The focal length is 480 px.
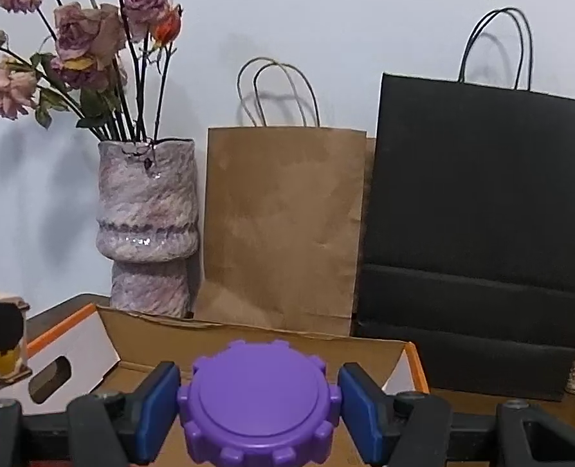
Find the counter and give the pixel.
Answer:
(469,409)

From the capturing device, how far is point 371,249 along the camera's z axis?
0.498m

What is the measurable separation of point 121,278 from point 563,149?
542 mm

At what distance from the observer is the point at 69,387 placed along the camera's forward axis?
15.43 inches

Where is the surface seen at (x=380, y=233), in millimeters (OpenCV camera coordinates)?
(97, 0, 494)

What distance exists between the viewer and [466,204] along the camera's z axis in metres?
0.466

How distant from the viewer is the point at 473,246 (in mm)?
469

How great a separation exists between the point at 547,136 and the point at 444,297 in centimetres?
20.2

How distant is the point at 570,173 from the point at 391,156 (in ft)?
0.631

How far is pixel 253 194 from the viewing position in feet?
1.904

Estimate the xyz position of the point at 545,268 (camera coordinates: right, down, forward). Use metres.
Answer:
(0.270, 0.033, 0.446)

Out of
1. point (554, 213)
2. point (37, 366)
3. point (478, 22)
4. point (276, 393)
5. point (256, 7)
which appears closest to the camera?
point (276, 393)

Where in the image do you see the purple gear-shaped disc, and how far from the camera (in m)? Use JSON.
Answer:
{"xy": [258, 413], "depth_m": 0.125}

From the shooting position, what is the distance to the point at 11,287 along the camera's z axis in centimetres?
80.3

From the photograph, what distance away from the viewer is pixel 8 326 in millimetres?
144

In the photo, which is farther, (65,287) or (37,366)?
(65,287)

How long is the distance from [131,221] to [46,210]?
30.0 centimetres

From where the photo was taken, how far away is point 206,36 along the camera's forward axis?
61.8cm

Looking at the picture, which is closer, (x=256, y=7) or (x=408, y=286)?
(x=408, y=286)

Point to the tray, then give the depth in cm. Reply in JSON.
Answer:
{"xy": [103, 354], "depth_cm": 46.1}
